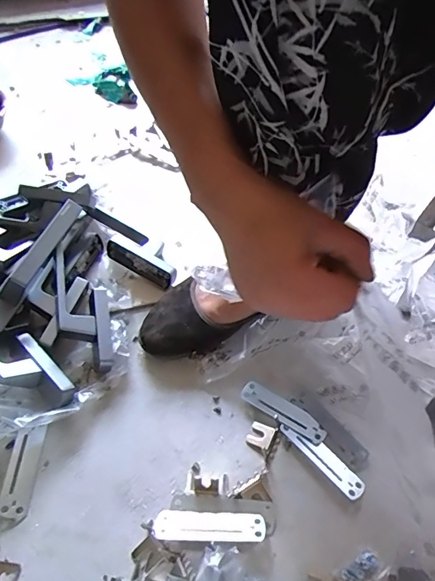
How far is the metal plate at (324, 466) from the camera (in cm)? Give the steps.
Edges: (282, 424), (358, 499)
True span ≈ 10.7 cm
Span in the image = √((358 − 282)² + (499 − 424)²) = 107 px
Focal length ≈ 440 px
Depth = focal length × true span / span in the image = 440 × 10.7 / 107 = 44.0 cm
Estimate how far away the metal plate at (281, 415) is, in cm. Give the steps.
Edges: (244, 386), (325, 438)
True span ≈ 10.3 cm
Span in the image = √((325 − 244)² + (438 − 386)²) = 96 px
Depth = focal length × true span / span in the image = 440 × 10.3 / 96 = 47.2 cm
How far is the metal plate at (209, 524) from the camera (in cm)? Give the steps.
Edges: (153, 524), (266, 529)
True span ≈ 10.3 cm
Span in the image = √((266 − 153)² + (529 − 524)²) = 113 px
Depth = focal length × true span / span in the image = 440 × 10.3 / 113 = 40.1 cm
